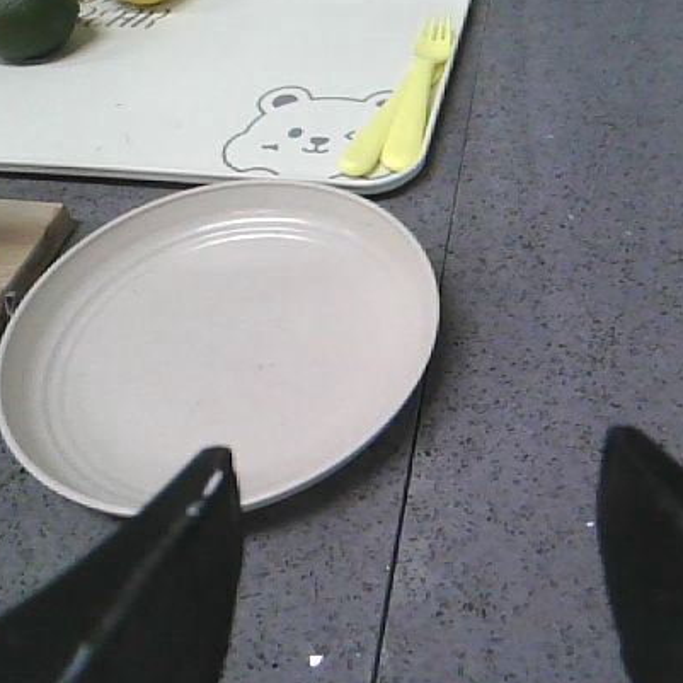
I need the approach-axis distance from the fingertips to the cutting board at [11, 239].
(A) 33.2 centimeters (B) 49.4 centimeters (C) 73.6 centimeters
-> (A)
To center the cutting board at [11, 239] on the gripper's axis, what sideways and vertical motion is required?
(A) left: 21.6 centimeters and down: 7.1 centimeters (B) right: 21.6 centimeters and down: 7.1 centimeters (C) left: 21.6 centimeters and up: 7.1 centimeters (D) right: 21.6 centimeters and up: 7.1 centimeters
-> (A)
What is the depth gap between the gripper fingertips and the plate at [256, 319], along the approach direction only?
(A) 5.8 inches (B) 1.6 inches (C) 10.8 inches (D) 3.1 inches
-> (C)
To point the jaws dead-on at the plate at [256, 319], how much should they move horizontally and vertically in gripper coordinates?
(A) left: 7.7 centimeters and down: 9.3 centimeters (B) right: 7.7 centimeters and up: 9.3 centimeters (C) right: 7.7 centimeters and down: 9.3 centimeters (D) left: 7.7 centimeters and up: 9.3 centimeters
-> (A)
